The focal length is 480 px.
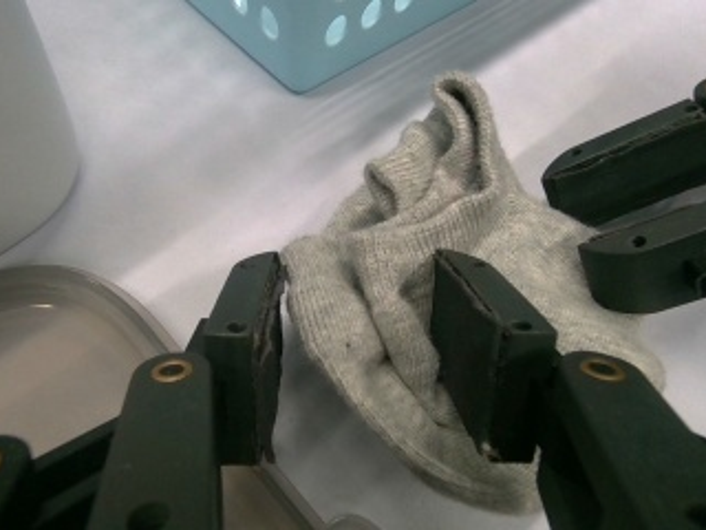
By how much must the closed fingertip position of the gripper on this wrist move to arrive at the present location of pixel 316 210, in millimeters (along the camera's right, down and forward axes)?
(-10, -23, 26)

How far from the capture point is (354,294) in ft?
0.32

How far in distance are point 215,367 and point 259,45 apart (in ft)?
0.40

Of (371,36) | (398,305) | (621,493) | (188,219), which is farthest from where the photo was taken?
(371,36)

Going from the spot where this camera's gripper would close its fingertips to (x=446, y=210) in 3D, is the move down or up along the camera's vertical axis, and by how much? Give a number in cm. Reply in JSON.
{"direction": "up", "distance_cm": 1.8}

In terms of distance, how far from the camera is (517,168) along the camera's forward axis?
0.525 ft

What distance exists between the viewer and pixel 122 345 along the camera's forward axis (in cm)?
11.0

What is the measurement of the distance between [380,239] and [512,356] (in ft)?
0.12

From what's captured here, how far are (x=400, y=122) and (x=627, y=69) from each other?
9.9 centimetres

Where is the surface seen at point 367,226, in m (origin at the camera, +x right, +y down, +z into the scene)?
(0.003, -0.009, 0.111)

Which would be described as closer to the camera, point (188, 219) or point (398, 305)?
point (398, 305)

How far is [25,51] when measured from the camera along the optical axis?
0.302 ft

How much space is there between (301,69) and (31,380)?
0.12 meters

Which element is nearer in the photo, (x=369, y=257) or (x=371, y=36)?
(x=369, y=257)

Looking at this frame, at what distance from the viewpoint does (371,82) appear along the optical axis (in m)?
0.17

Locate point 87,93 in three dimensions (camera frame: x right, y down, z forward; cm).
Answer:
(-8.6, -5.6, 14.8)

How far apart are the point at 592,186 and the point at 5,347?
0.517ft

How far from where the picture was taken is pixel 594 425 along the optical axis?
56 millimetres

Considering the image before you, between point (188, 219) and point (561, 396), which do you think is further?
point (188, 219)

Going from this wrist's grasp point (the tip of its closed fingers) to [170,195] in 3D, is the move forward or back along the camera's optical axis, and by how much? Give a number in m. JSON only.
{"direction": "forward", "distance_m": 0.021}

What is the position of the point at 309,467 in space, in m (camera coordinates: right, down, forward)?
(-0.010, 0.045, 0.107)

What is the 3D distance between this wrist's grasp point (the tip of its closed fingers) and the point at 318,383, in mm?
22

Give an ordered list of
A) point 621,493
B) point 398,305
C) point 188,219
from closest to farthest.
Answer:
point 621,493
point 398,305
point 188,219

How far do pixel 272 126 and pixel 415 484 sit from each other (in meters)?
0.11

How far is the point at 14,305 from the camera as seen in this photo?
0.11 meters

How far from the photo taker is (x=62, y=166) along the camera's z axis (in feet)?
0.39

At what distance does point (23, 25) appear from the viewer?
91 millimetres
